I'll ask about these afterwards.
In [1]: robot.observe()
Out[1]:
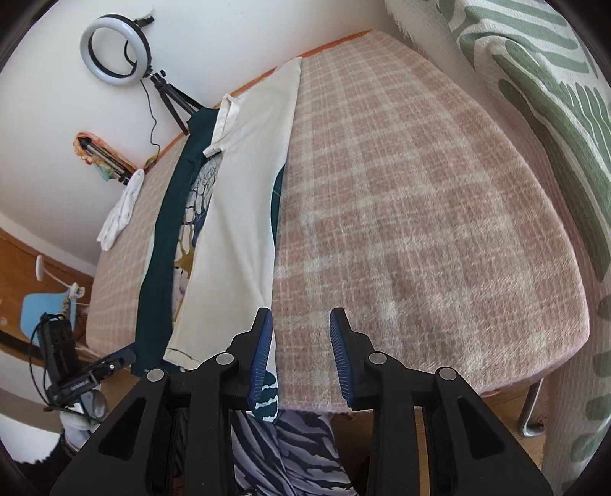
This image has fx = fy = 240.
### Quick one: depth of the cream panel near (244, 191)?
232 mm

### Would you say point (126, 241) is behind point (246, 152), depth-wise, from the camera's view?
yes

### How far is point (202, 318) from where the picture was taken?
200 mm

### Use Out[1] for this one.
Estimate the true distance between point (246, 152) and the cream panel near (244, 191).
75 mm

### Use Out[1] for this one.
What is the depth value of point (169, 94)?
407 mm

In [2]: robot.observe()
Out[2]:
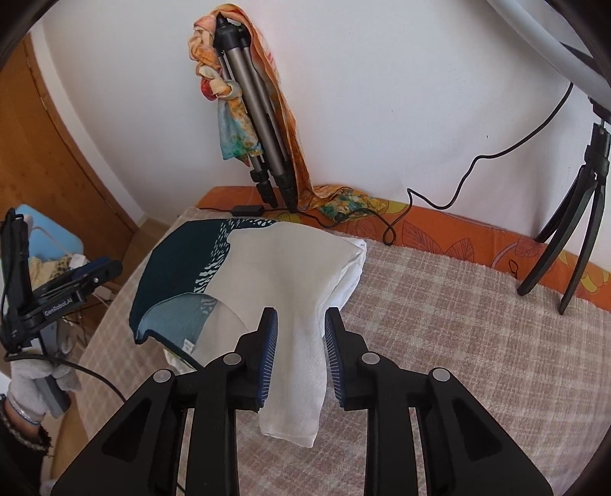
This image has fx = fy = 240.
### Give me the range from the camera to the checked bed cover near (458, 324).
191 mm

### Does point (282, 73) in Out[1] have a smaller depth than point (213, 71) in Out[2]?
no

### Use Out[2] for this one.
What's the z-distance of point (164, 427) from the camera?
45 mm

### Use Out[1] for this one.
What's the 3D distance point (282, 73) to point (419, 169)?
376 mm

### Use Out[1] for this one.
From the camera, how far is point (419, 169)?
154 mm

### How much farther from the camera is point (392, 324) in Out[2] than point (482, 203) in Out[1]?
99 mm

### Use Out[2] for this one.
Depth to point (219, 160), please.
466 mm

